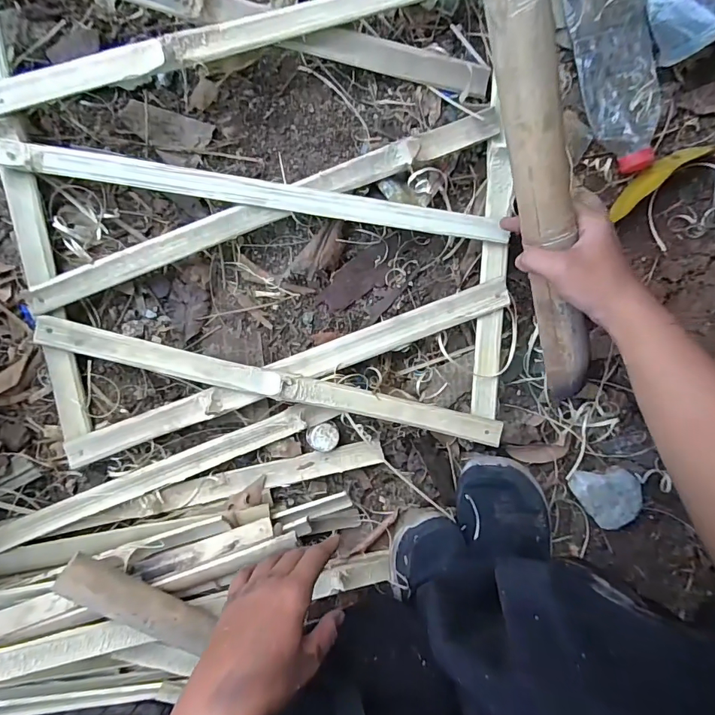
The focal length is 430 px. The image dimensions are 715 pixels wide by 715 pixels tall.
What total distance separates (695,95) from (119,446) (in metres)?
0.735

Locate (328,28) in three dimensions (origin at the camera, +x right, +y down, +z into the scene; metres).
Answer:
(-0.030, -0.327, 0.421)

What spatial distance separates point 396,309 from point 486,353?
0.366 ft

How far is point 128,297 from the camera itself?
456mm

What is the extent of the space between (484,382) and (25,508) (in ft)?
1.716

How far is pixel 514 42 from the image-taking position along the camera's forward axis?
30.9 cm

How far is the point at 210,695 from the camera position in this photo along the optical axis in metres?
0.278

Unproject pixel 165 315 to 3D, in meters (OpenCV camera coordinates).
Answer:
(-0.211, -0.047, 0.467)

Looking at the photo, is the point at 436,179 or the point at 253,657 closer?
the point at 253,657

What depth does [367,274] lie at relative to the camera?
48.7 cm

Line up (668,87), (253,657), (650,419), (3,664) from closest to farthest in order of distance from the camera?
(253,657)
(650,419)
(3,664)
(668,87)

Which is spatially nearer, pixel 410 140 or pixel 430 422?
pixel 410 140

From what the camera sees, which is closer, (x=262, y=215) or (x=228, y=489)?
(x=262, y=215)

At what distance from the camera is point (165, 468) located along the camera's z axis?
493 millimetres

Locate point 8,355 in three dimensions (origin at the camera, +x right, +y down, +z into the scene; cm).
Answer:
(-36.7, -0.2, 44.4)

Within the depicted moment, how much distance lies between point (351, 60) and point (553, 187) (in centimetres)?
24.8

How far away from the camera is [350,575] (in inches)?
20.90

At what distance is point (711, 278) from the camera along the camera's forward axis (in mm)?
468

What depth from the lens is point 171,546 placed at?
460 millimetres

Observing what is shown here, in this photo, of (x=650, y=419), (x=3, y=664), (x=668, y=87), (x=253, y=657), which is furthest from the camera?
(x=668, y=87)

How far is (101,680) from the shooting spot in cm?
48.8

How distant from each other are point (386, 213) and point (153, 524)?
429 mm

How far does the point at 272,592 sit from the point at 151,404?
0.258 metres
